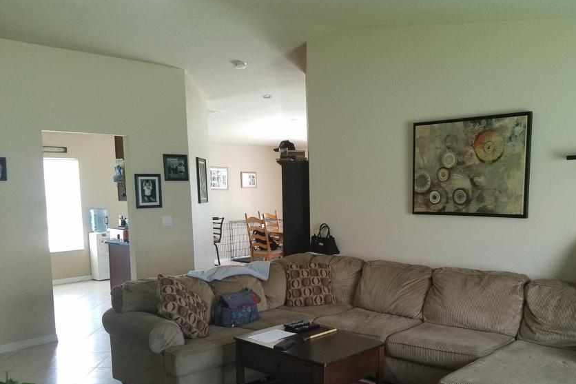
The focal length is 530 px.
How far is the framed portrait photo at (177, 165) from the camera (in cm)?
628.2
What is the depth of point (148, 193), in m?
6.029
